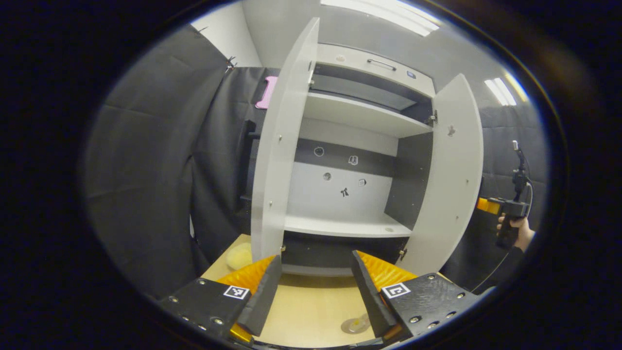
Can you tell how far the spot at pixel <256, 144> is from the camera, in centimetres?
86.7 cm
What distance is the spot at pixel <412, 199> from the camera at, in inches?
21.1 in
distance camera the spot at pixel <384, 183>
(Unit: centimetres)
75.7 cm
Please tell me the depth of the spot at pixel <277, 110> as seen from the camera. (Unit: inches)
6.3 in
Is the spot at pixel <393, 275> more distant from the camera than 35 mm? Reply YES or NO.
YES
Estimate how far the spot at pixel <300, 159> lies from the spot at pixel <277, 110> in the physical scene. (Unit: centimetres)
55.6 cm
